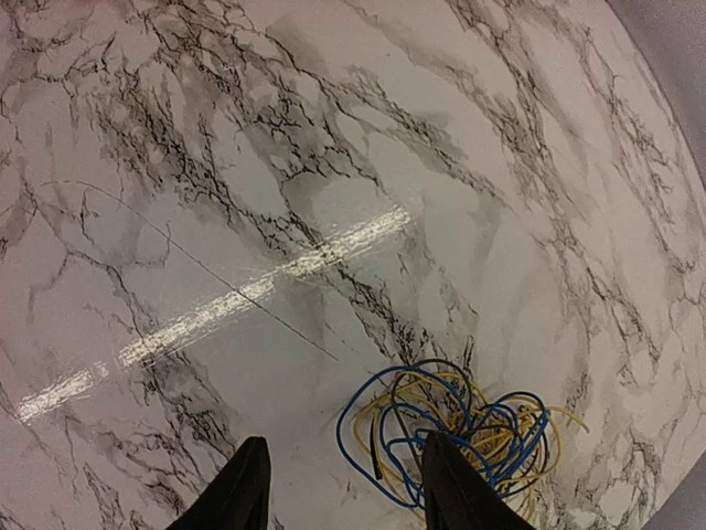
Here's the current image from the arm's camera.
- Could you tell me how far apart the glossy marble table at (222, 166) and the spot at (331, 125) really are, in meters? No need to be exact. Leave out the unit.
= 0.07
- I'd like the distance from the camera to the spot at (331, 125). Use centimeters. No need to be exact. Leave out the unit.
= 21
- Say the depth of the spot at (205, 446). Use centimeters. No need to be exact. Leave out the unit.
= 19
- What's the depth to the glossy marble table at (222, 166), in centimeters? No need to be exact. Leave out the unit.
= 20
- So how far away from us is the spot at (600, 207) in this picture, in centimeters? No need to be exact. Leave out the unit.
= 24
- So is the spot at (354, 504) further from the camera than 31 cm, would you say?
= No.
